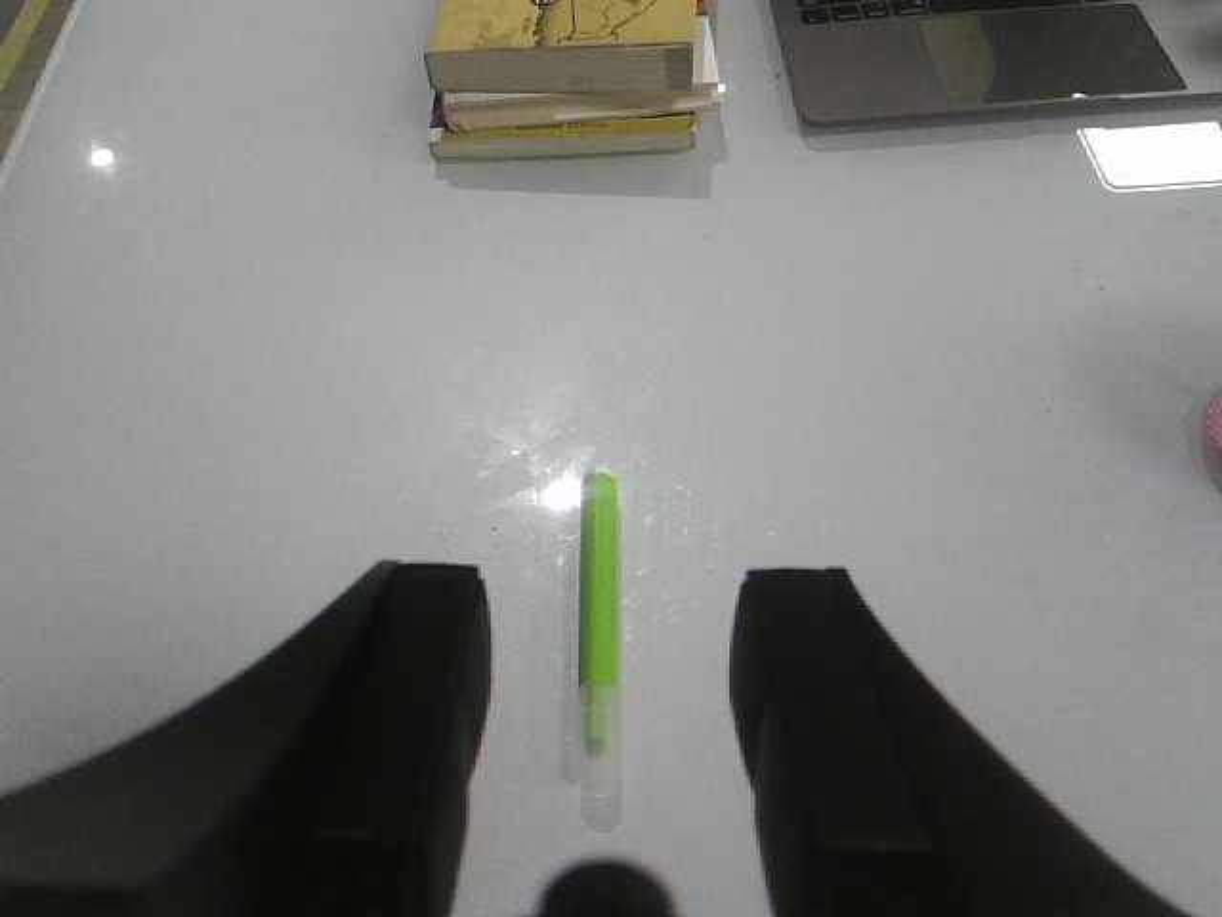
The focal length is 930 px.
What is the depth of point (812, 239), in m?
0.501
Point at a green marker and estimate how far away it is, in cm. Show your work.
Location: (600, 491)
Opposite edges: (597, 472), (600, 830)
Apparent span = √((600 − 597)² + (830 − 472)²) = 358 px
True span ≈ 14.1 cm
Distance from the camera = focal length × true span ÷ apparent span = 930 × 14.1 ÷ 358 = 36.6 cm
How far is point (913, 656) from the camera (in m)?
0.370
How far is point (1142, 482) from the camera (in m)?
0.408
